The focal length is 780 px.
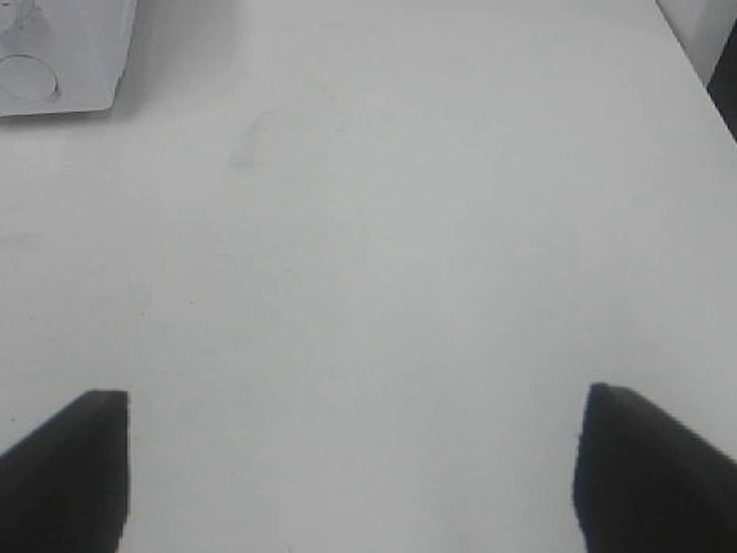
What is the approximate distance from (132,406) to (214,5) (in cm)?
34.4

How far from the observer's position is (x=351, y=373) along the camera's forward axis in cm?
40.3

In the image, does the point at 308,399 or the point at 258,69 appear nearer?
the point at 308,399

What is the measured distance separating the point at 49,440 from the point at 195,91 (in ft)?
1.547

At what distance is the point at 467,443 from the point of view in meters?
0.380

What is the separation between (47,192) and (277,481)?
0.242 m

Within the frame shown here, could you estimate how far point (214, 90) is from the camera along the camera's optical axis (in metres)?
0.539

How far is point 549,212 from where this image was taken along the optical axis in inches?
18.49

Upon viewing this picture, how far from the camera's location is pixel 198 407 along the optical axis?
39.3 cm

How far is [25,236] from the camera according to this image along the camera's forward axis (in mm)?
460

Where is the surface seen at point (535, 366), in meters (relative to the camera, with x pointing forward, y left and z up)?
(0.405, -0.085, -0.046)

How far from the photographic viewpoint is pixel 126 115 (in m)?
0.524

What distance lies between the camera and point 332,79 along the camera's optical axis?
54.7 centimetres

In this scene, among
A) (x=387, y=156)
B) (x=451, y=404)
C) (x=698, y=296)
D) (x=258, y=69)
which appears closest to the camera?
(x=451, y=404)

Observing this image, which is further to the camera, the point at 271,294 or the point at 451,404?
the point at 271,294

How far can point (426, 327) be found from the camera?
41.9cm

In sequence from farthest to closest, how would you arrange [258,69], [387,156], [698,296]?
[258,69] → [387,156] → [698,296]

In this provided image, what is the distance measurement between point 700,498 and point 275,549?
290 millimetres

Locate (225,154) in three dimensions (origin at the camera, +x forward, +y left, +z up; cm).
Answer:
(50.0, 9.2, 7.8)

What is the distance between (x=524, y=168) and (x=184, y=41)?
0.883 feet

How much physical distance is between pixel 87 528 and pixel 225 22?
53.8cm

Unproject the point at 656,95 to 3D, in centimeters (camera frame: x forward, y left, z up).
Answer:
(53.6, -19.5, 12.4)

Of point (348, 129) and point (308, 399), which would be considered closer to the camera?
point (308, 399)
